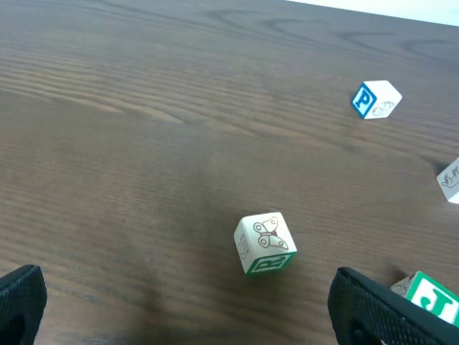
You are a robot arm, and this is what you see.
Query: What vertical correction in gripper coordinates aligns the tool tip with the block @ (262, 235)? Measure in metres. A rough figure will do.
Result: Move 0.05 metres down.
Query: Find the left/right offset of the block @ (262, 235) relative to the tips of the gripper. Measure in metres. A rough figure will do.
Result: It's 0.05 metres to the right.
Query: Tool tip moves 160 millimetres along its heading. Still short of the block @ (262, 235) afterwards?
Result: No
